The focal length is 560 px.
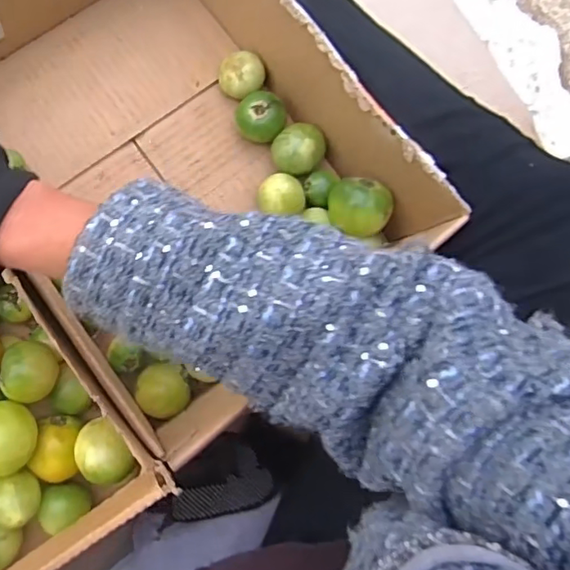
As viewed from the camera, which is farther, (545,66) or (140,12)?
(545,66)

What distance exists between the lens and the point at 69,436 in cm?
39.5

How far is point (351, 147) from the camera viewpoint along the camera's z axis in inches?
18.75

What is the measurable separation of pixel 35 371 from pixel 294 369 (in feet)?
0.66

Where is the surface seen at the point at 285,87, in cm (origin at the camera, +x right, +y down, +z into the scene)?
(-0.6, -17.5, 49.4)

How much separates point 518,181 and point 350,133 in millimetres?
119

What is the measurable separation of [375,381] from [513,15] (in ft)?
1.69

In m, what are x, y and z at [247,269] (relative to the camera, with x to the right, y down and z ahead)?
(-0.022, -0.009, 0.272)

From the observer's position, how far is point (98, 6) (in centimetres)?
47.6

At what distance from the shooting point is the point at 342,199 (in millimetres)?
463

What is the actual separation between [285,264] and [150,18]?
33.5cm

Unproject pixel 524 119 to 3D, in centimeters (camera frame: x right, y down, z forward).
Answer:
(21.5, -16.4, 60.5)

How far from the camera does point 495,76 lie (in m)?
0.59

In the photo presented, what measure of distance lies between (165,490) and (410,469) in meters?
0.16

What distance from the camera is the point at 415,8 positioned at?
57.9 centimetres

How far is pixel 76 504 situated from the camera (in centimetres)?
40.4

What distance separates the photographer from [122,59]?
469mm

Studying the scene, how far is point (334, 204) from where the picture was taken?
46.9cm

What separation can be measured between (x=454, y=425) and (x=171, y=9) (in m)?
0.42
